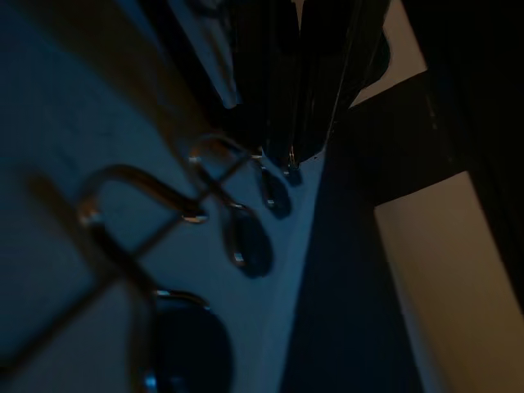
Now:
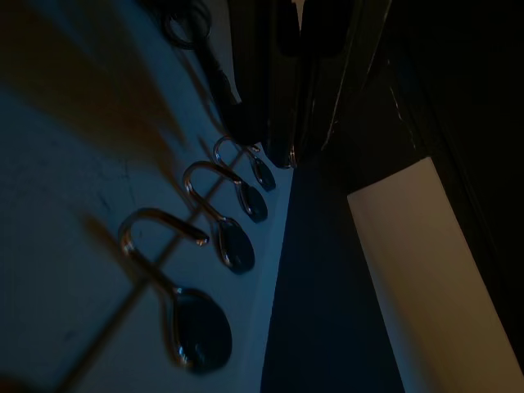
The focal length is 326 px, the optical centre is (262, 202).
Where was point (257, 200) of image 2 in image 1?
[280, 192]
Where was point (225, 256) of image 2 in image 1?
[235, 254]
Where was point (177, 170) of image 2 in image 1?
[183, 141]
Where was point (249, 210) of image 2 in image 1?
[270, 202]
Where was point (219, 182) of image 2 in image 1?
[237, 165]
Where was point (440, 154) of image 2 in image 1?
[478, 169]
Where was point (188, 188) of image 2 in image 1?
[193, 161]
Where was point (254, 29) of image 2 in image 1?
on the gripper
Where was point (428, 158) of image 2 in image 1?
[465, 172]
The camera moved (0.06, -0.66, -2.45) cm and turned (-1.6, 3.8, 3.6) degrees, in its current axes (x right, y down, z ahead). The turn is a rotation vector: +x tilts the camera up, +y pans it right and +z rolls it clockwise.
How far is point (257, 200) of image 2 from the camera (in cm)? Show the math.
Match in image 1: (280, 192)
Lens distortion: small
Corrected for the turn = (280, 192) rotated by (1.6, -3.8, -3.6) degrees = (257, 182)
Parallax in y = 182 - 200 = -18 px
Pixels from centre = 182 - 202 = -20 px
Depth = (focal length × move down - pixels from centre × move ahead) / parallax = (326 × (-0.66) - (-20) × (-2.45)) / (-18) = (-215.16 - 49) / (-18) = -264.16 / (-18) = 14.7 cm
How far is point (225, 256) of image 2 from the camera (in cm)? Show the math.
Match in image 1: (235, 254)
Lens distortion: small
Corrected for the turn = (235, 254) rotated by (1.6, -3.8, -3.6) degrees = (216, 247)
Parallax in x = 216 - 225 = -9 px, too small to triangulate
Depth by eye ≈ 10.5 cm
